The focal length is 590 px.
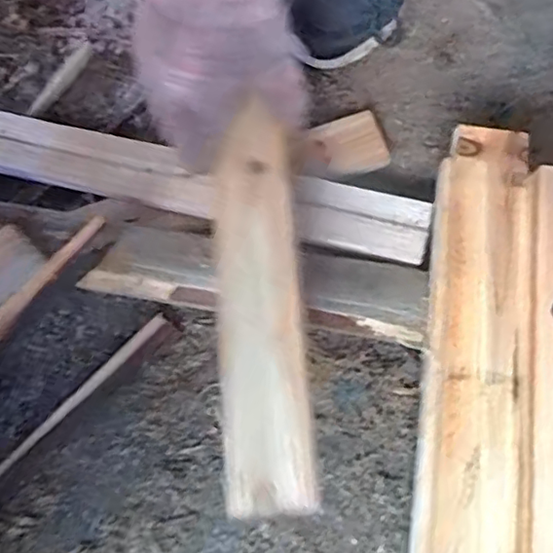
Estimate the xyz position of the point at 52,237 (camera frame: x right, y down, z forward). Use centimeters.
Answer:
(-17.6, -3.1, 46.3)

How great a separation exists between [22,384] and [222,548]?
7.95 inches

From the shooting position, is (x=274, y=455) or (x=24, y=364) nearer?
(x=274, y=455)

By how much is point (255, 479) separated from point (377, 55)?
0.419 meters

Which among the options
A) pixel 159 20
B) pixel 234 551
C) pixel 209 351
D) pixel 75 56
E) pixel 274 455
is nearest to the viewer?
pixel 274 455

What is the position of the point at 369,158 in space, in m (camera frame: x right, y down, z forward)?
(0.081, -0.103, 0.515)

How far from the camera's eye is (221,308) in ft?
1.229

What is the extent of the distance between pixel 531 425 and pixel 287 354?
16.9 cm

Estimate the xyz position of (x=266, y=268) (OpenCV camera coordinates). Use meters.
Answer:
(-0.007, -0.005, 0.376)

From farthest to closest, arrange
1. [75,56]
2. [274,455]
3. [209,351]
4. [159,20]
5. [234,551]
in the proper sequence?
[75,56] > [209,351] > [234,551] > [159,20] > [274,455]

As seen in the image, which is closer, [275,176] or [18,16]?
[275,176]

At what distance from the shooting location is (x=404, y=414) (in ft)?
1.503

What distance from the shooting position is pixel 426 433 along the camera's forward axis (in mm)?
409

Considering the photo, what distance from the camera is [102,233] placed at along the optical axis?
40.5 centimetres

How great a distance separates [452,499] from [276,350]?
155 millimetres

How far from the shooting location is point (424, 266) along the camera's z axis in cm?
45.7

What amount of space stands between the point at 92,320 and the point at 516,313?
328 millimetres

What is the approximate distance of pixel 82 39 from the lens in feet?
1.906

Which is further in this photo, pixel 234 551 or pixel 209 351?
pixel 209 351

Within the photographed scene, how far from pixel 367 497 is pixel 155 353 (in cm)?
19.8

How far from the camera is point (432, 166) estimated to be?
53.4 cm

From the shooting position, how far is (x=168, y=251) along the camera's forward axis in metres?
0.447

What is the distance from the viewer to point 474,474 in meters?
0.384
